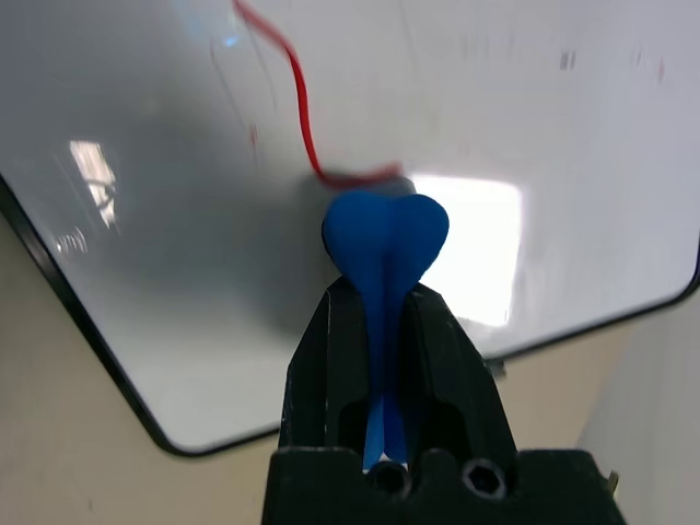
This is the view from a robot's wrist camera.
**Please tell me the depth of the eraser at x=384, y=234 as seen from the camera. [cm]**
11.2 cm.

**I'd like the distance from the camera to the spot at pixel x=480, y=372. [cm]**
8.7 cm.

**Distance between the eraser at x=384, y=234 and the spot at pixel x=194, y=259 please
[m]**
0.054 m.

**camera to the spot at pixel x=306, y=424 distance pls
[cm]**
7.5 cm.

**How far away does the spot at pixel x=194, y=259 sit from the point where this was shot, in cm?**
12.2 cm.

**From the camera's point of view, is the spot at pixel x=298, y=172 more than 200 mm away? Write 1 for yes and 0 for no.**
0

